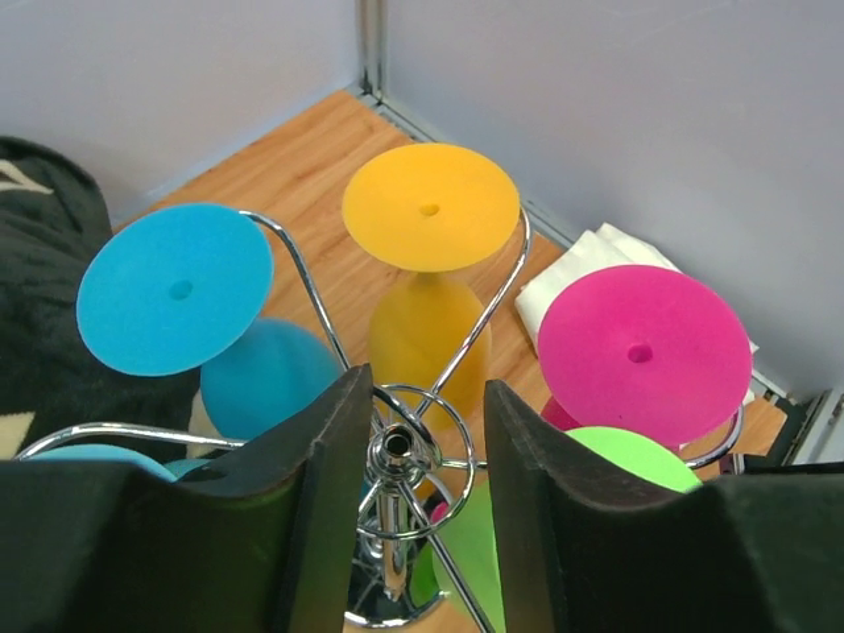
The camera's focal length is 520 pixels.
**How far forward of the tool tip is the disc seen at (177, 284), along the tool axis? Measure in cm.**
Estimated 5.3 centimeters.

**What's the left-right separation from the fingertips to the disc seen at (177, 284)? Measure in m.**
My estimate is 0.097 meters to the left.

